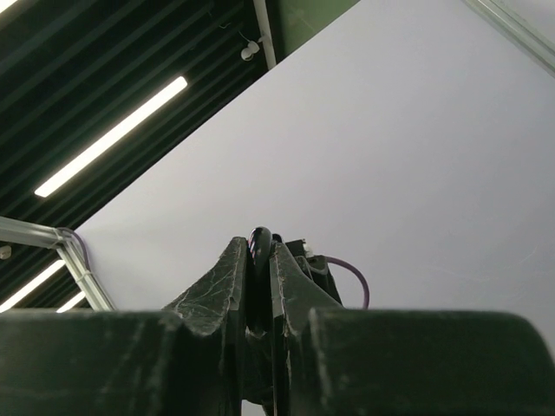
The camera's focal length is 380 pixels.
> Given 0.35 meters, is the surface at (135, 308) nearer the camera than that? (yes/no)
No.
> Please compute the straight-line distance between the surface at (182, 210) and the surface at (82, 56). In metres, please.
1.561
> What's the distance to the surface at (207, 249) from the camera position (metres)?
0.772
